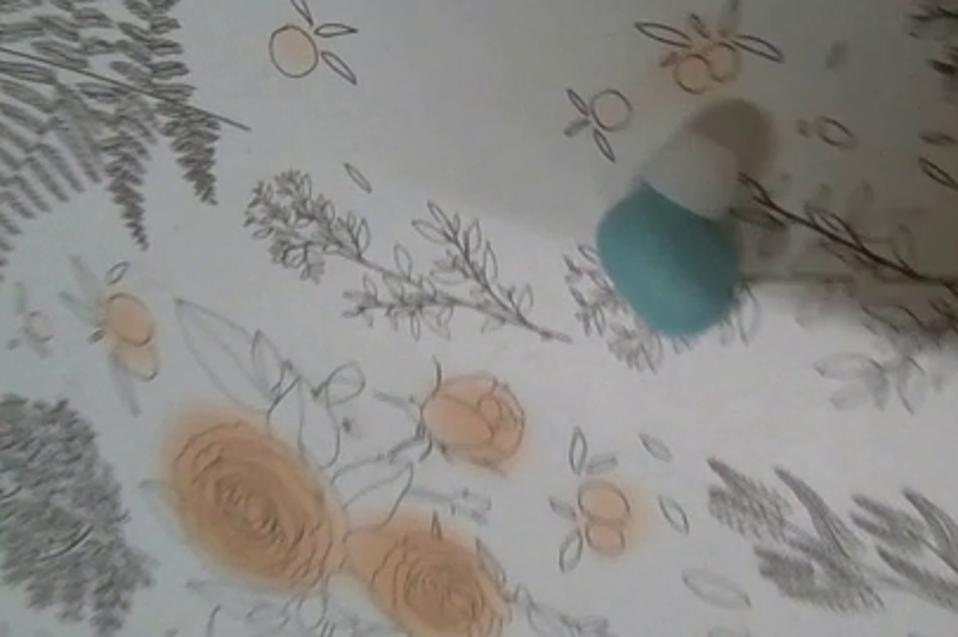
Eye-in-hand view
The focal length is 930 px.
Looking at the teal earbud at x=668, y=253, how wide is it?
approx. 1.9 cm

